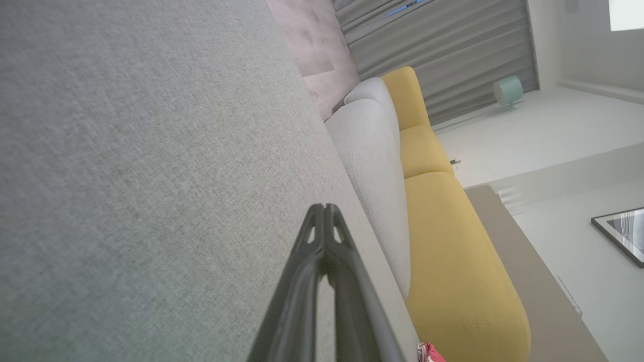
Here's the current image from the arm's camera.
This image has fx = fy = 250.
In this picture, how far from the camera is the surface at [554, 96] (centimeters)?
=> 222.6 cm.
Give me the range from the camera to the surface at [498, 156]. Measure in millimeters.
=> 1829 mm.
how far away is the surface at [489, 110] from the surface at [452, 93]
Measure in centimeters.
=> 55.4 cm.
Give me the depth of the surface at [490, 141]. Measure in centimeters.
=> 205.7 cm.
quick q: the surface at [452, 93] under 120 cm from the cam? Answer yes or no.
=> No.
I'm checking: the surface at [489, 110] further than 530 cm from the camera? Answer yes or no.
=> No.
